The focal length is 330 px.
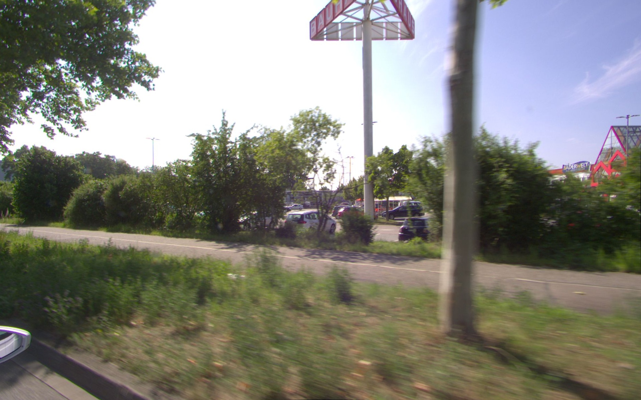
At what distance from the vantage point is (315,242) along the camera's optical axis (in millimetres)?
11216

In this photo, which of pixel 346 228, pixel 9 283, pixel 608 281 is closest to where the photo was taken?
pixel 9 283

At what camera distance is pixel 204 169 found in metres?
15.5

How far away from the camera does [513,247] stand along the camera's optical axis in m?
9.37

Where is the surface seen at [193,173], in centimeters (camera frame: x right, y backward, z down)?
(-596, -1527, -148)

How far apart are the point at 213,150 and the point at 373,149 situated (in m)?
20.0

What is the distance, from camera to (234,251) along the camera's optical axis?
10.3 m

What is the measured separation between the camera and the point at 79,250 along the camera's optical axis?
9875mm

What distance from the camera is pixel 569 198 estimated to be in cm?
884

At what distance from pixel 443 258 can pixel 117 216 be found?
20.1m

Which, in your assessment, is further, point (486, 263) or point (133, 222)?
point (133, 222)

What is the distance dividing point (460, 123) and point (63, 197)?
116 feet

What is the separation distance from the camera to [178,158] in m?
16.3

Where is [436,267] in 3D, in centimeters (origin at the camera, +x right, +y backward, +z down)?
(268, -758, 138)

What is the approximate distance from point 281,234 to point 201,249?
393 centimetres

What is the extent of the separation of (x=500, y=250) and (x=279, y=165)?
7.58 m

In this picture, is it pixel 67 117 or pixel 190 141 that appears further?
pixel 190 141

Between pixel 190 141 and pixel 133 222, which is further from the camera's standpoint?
pixel 133 222

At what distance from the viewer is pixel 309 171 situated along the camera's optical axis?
13806 millimetres

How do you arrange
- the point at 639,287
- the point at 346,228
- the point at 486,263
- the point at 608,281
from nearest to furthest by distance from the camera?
the point at 639,287
the point at 608,281
the point at 486,263
the point at 346,228

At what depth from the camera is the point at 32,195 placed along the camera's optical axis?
27.7 meters

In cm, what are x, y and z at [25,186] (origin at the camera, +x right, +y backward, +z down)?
(-2447, -2719, -153)

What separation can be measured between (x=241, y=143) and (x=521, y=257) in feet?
39.1
